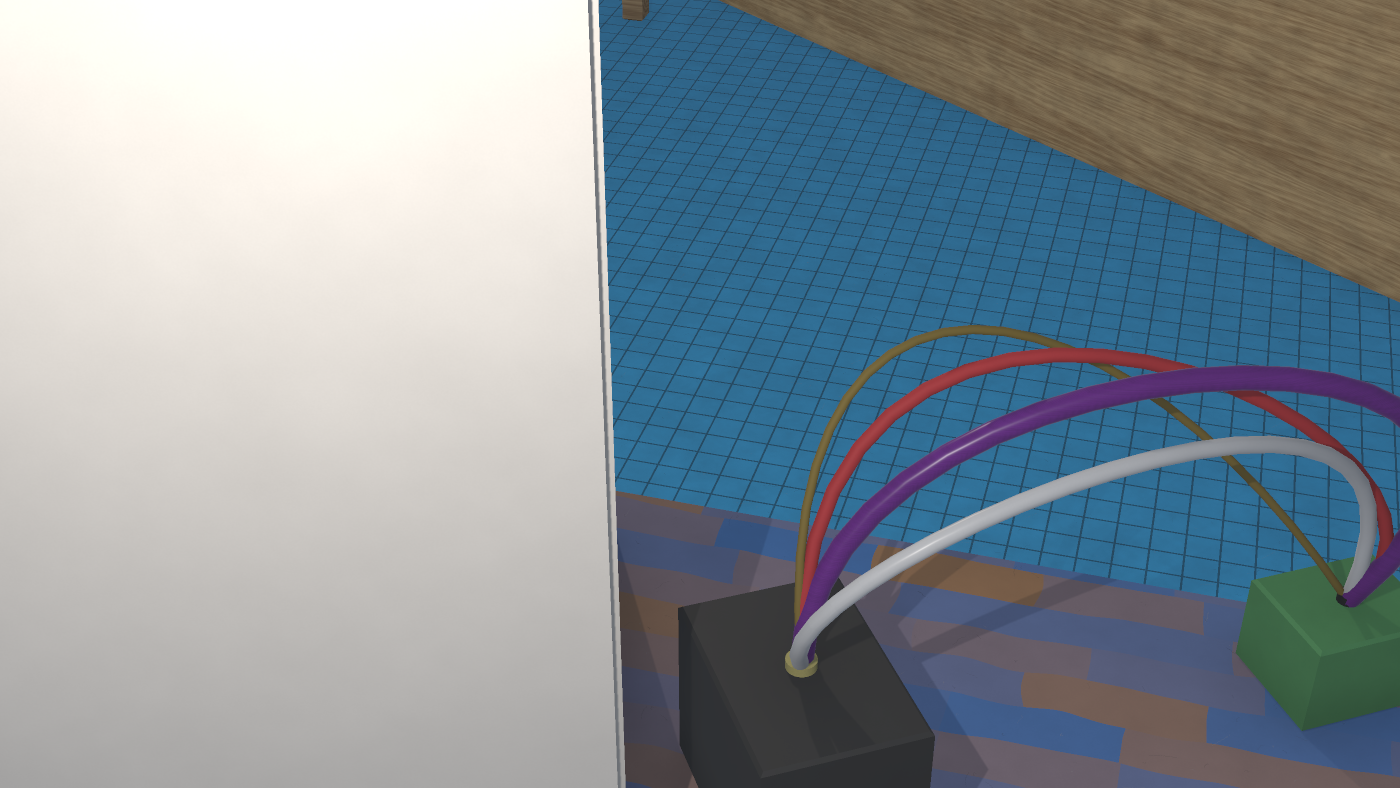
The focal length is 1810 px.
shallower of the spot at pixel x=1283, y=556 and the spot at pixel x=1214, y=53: spot at pixel x=1283, y=556
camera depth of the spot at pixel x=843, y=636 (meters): 0.923
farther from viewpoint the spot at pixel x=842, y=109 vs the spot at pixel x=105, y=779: spot at pixel x=842, y=109
